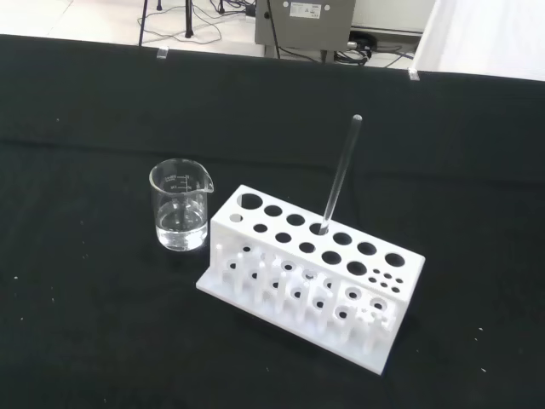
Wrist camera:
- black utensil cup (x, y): Not in view
- farther item, the spot at pixel 96,20 vs the spot at pixel 347,211: The spot at pixel 96,20
- pixel of the white test tube rack: 311,274
- the spot at pixel 314,388 range from camera: 536 millimeters
